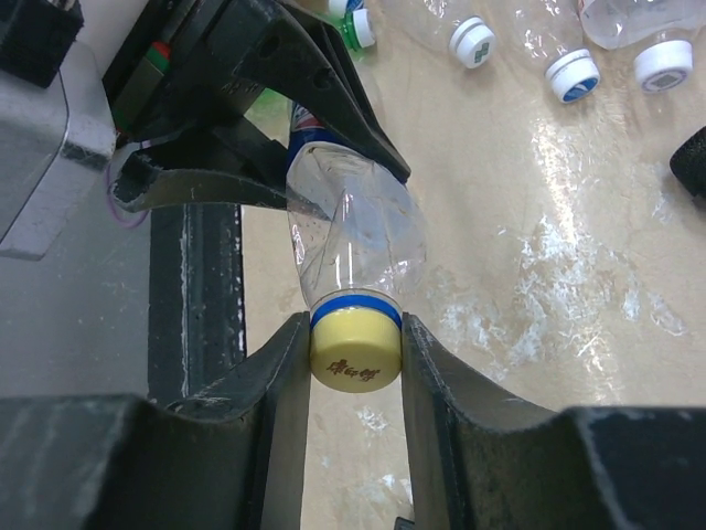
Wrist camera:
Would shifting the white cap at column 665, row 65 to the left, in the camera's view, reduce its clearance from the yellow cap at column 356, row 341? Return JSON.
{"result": "yes"}
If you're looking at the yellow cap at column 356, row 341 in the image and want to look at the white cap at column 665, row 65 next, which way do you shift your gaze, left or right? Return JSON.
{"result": "right"}
